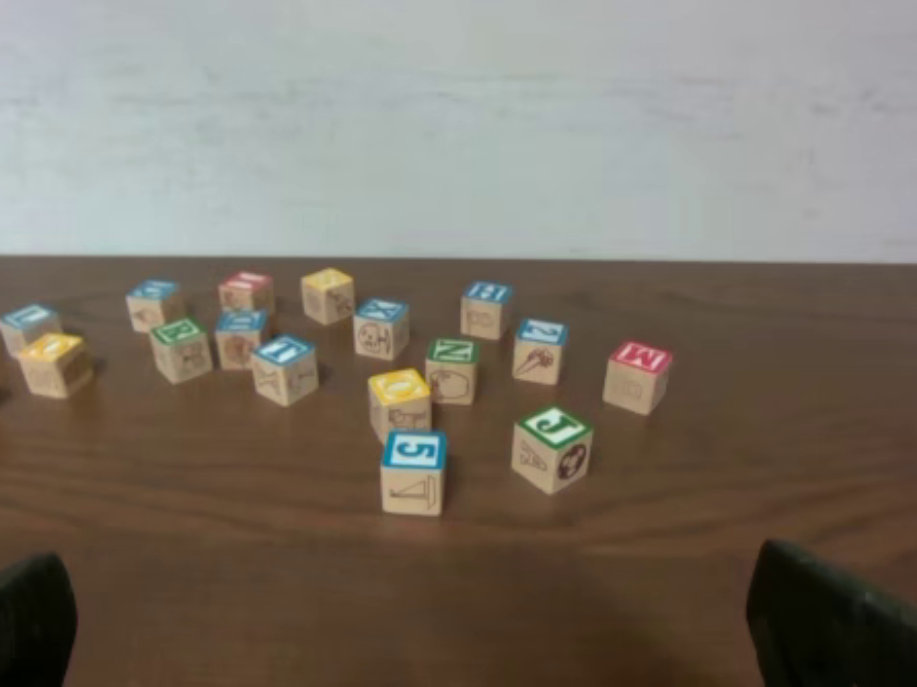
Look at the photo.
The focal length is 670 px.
Suppose the picture is spun 180°: on which side of the block near (554, 435) does the blue-lettered cube near (284, 360) land, right or left? Right
If the block near (554, 435) were slid straight toward the blue-lettered cube near (284, 360), would it move right or left across the image? Left
